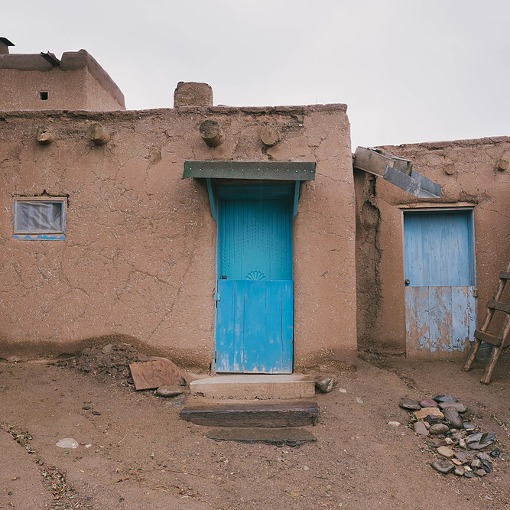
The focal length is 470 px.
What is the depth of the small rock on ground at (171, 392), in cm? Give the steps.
Opposite edges: (155, 391), (184, 391)
Physical span ≈ 30.2 cm
Apparent span = 184 − 155 = 29 px
Depth = focal length × physical span ÷ apparent span = 470 × 30.2 ÷ 29 = 489.4 cm
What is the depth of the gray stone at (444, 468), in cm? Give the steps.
Opposite edges: (431, 463), (454, 469)
Physical span ≈ 19.3 cm
Apparent span = √((454 − 431)² + (469 − 463)²) = 24 px
Depth = focal length × physical span ÷ apparent span = 470 × 19.3 ÷ 24 = 378.0 cm
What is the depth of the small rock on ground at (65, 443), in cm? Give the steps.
Opposite edges: (55, 443), (78, 444)
Physical span ≈ 18.8 cm
Apparent span = √((78 − 55)² + (444 − 443)²) = 23 px
Depth = focal length × physical span ÷ apparent span = 470 × 18.8 ÷ 23 = 384.2 cm
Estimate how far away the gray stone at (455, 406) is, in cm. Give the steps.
Opposite edges: (438, 403), (467, 410)
Physical span ≈ 28.5 cm
Apparent span = √((467 − 438)² + (410 − 403)²) = 30 px
Depth = focal length × physical span ÷ apparent span = 470 × 28.5 ÷ 30 = 446.5 cm
